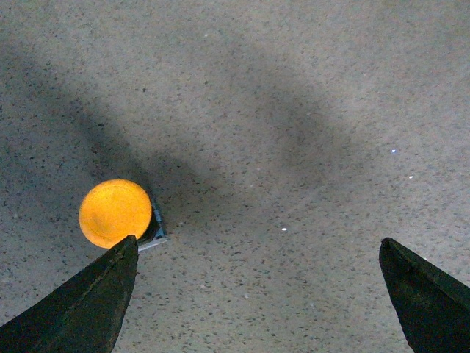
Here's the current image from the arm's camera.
Tell the distance of the fingers tips to the yellow button seen at (116,207).
Options: 9.6 cm | 20.7 cm
9.6 cm
